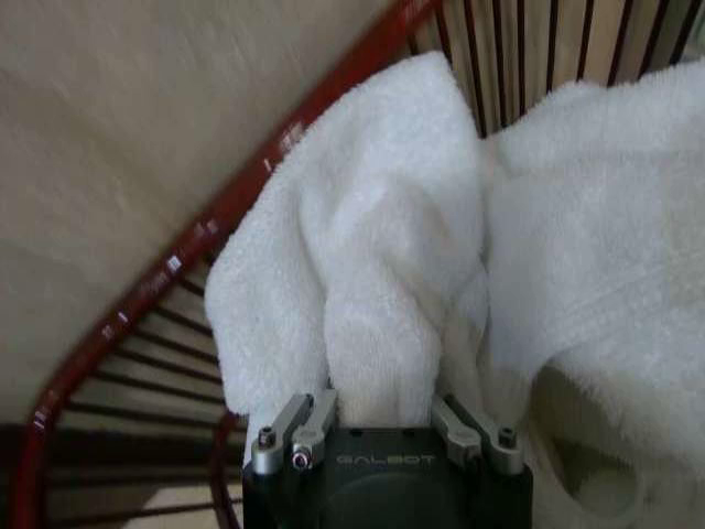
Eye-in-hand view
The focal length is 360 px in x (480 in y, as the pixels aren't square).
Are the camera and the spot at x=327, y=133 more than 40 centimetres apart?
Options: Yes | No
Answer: No
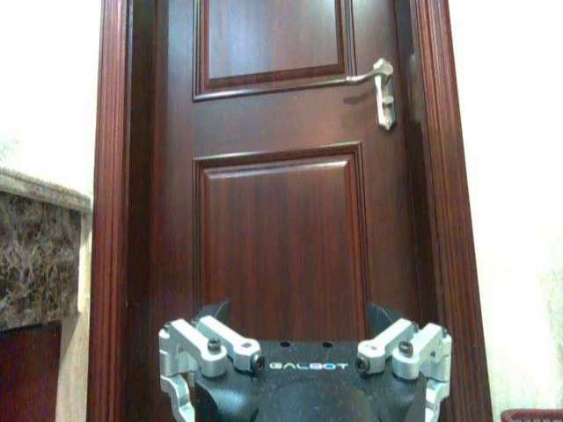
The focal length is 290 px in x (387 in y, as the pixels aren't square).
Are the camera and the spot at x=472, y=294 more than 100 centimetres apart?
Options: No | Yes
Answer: No
